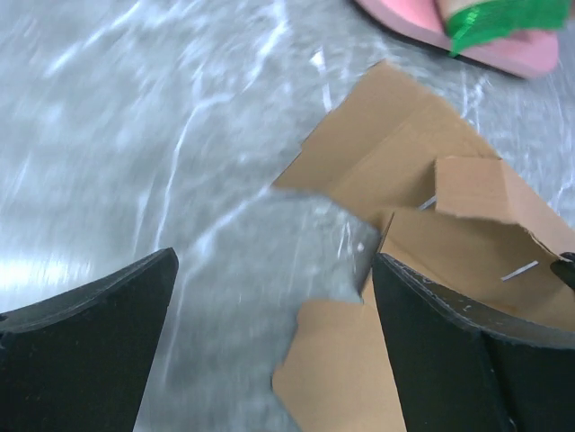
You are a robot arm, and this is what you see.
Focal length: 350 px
The camera sees the point at (324, 165) at a depth of 236 mm.
The depth of the point at (396, 400) is 250 mm.
Of the point at (214, 19) and the point at (426, 42), the one nearer the lens is the point at (214, 19).
The distance between the camera and the point at (349, 65) comes out to 315 mm.
A straight line from the point at (243, 207) to the point at (324, 165) would be 61 mm long.
The distance from the camera to the point at (243, 207) is 232 mm.
Between the point at (396, 400) and the point at (214, 19), the distance is 306 mm.
